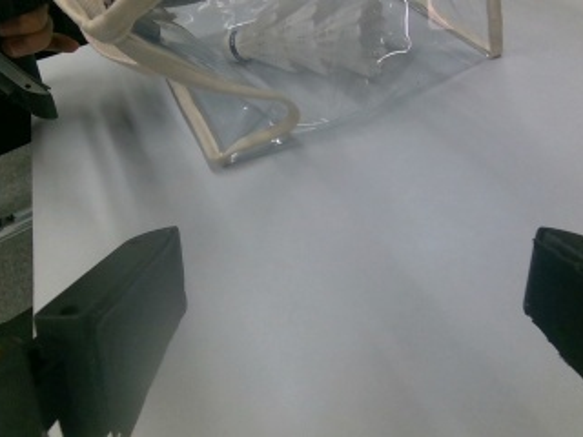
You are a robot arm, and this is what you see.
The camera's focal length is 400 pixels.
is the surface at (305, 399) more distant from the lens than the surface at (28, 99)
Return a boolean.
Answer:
false
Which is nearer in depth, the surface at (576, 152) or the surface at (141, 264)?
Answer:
Of the surface at (576, 152) and the surface at (141, 264), the shallower in depth is the surface at (141, 264).
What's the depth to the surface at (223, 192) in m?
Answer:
The surface at (223, 192) sits 0.27 m from the camera.
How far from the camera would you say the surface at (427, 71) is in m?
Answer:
The z-distance from the camera to the surface at (427, 71) is 0.31 m.
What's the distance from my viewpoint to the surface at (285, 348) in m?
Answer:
The image puts the surface at (285, 348) at a depth of 0.20 m.
